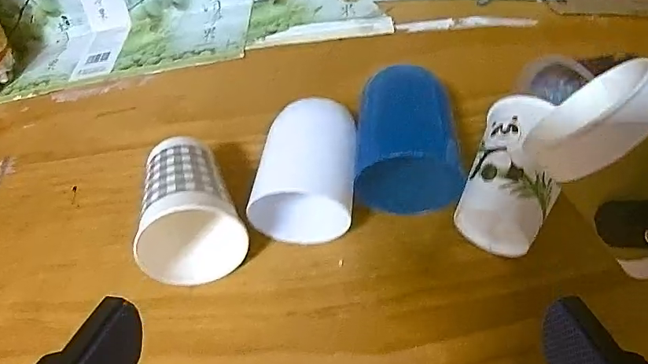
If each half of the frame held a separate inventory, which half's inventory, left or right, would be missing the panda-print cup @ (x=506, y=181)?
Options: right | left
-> left
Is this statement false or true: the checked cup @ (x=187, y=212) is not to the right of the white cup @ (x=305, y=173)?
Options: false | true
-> true
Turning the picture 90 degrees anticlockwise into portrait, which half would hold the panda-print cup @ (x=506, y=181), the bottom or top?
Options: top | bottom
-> top
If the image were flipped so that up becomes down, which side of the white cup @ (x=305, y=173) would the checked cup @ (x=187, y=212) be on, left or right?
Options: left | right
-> left
